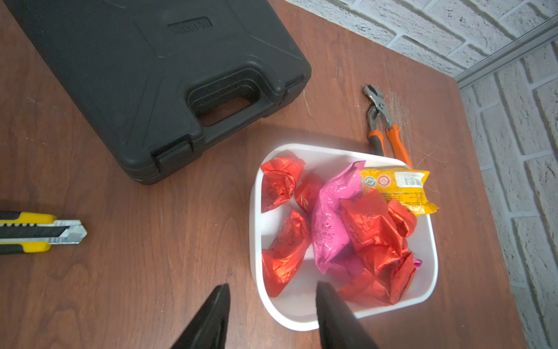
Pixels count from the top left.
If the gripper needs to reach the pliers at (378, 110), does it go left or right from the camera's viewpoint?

Right

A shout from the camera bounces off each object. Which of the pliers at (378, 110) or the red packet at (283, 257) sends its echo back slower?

The pliers

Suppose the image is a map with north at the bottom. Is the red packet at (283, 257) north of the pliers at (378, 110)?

Yes

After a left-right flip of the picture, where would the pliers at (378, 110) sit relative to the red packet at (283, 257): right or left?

Left

